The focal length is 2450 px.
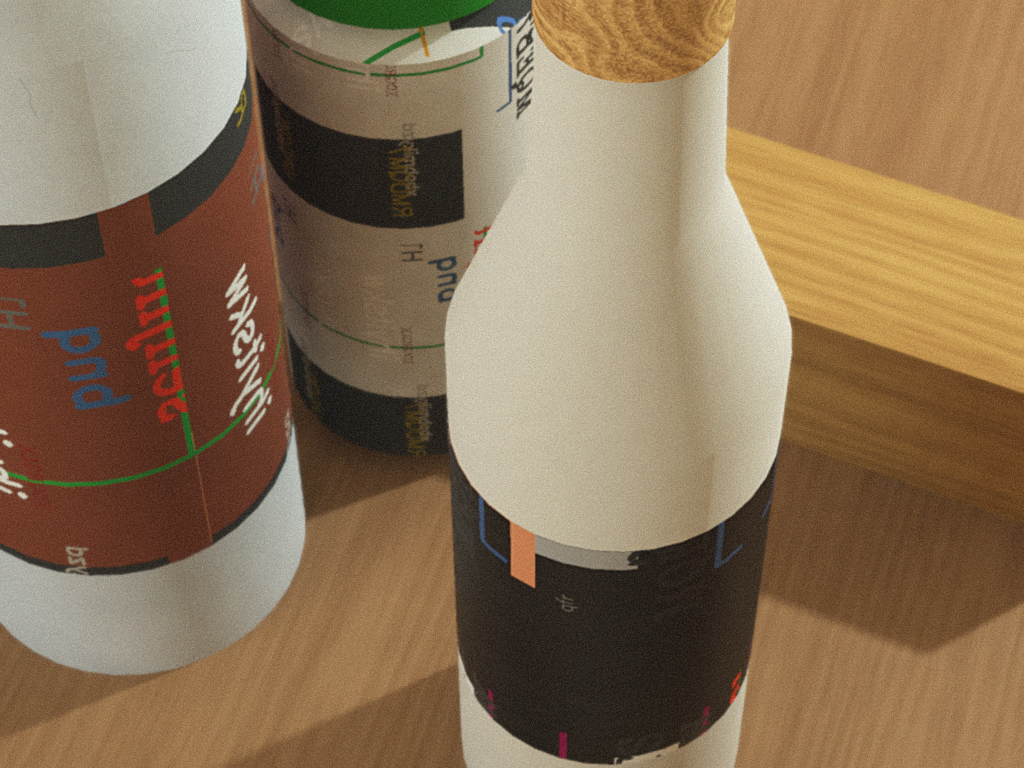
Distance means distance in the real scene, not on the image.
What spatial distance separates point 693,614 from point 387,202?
11.3 centimetres

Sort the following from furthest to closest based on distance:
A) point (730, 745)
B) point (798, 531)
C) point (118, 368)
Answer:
1. point (798, 531)
2. point (730, 745)
3. point (118, 368)

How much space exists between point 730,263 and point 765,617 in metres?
0.17

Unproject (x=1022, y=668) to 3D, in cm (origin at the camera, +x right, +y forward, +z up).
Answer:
(11.3, 54.3, -6.3)

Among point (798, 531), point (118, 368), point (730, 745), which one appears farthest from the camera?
point (798, 531)

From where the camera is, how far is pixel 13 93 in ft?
1.31

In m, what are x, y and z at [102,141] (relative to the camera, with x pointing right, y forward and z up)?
(-0.069, 0.414, 0.041)

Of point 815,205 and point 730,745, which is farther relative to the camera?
point 815,205

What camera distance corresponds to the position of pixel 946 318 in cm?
54.5

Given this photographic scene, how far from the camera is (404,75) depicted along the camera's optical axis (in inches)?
18.63

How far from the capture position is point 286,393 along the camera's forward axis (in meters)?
0.52

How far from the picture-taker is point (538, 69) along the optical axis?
1.208ft

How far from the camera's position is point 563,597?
43.8 cm

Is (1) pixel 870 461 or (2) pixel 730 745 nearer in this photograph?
(2) pixel 730 745

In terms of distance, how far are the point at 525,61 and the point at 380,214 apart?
1.77 inches

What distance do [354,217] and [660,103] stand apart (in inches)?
6.23

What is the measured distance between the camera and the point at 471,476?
1.413 feet

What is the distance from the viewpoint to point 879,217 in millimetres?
564

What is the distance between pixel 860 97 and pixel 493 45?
199 millimetres

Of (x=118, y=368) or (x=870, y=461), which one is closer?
(x=118, y=368)

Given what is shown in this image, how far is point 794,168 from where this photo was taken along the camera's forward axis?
22.57 inches

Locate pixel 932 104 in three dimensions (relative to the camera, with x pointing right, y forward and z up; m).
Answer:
(0.111, 0.649, 0.074)

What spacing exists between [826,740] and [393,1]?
18.8 cm
